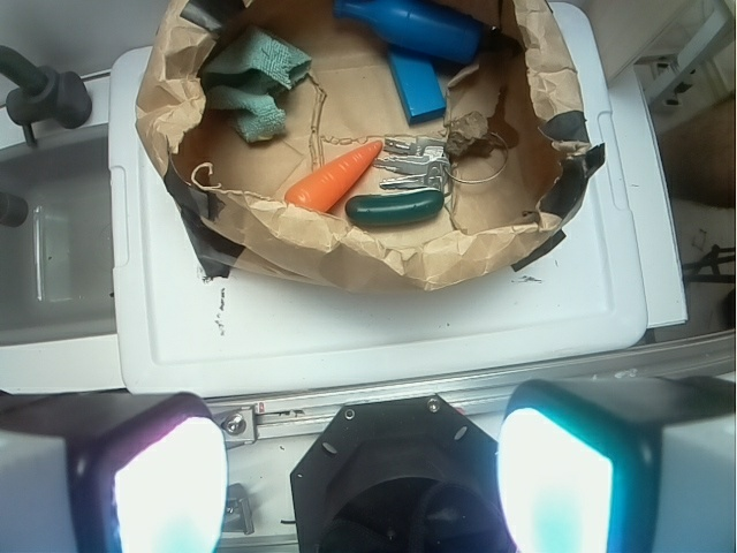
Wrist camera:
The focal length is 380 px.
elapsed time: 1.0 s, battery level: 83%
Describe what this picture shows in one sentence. A robot's gripper is above an open brown paper bag on a white plastic surface, with a toy-like carrot, a dark green cucumber-shaped object, a bunch of keys, a green cloth and blue objects inside the bag.
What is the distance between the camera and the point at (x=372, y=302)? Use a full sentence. Seen from the camera, the point at (x=372, y=302) lies at a depth of 315 mm.
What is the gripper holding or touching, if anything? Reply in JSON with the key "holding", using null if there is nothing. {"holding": null}
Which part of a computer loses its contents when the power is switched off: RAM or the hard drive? RAM
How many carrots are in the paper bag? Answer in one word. One
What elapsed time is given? 1.0 s
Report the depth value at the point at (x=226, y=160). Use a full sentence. The point at (x=226, y=160) has a depth from the camera of 305 mm.
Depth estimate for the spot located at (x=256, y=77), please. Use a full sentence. The camera sees the spot located at (x=256, y=77) at a depth of 293 mm.
